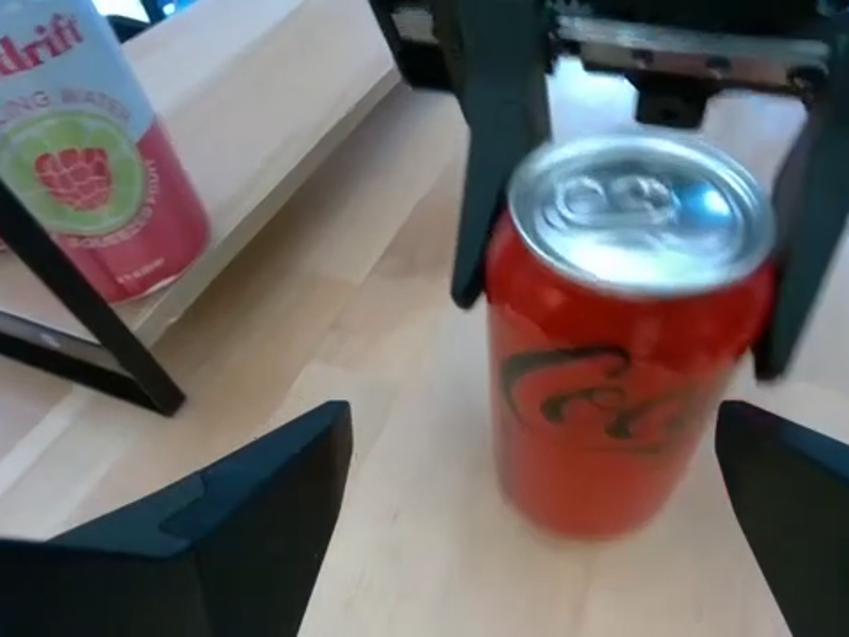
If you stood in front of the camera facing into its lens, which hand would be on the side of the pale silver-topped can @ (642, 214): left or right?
left
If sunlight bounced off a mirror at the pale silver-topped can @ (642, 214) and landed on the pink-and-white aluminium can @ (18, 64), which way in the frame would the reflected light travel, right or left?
left
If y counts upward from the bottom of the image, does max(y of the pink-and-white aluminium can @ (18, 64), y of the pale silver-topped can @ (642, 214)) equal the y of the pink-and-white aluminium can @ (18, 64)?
yes
